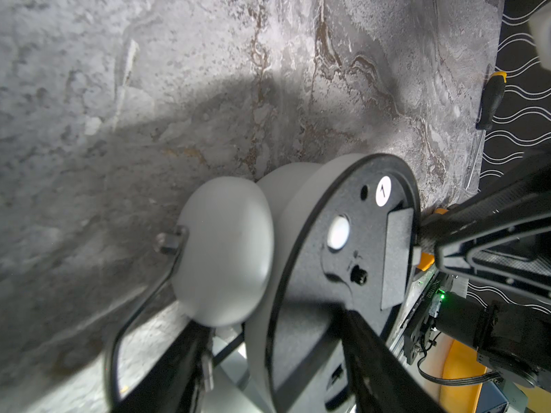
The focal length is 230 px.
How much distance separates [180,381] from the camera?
0.070 meters

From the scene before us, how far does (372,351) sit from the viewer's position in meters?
0.072

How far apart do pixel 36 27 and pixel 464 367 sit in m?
0.568

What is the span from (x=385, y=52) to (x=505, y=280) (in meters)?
0.167

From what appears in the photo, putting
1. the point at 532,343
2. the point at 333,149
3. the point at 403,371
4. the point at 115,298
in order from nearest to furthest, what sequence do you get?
1. the point at 403,371
2. the point at 115,298
3. the point at 333,149
4. the point at 532,343

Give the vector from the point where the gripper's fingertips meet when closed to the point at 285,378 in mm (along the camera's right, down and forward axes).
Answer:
(2, 7, -18)

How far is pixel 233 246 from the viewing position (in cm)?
6.8

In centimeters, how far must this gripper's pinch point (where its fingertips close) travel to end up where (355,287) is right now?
3.5

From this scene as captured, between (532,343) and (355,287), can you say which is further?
(532,343)

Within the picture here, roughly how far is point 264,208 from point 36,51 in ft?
0.245

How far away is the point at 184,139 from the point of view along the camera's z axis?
91 millimetres

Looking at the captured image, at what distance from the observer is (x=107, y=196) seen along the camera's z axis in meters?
0.080

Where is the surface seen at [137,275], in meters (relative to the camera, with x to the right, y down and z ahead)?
(-0.053, 0.025, 0.091)

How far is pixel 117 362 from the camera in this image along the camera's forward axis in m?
0.092

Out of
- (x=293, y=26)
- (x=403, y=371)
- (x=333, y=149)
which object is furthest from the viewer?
(x=333, y=149)

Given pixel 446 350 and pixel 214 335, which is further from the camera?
pixel 446 350

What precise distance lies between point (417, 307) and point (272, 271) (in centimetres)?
39.4

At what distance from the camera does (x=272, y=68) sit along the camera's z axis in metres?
0.109

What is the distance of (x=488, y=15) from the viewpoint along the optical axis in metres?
0.305

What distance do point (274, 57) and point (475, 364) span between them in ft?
1.671

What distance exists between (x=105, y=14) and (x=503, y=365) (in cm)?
49.8

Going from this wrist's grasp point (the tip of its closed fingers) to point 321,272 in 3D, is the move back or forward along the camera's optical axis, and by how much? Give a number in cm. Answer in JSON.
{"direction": "back", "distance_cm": 1.8}

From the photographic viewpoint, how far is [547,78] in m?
0.400

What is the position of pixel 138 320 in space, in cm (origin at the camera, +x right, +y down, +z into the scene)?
(-5.5, 4.2, 9.5)

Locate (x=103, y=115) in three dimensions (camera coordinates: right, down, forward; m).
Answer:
(-0.055, -0.028, 0.074)

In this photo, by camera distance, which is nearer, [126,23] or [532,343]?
[126,23]

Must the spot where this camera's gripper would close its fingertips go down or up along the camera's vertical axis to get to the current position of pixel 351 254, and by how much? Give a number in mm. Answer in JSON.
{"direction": "up", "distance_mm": 29}
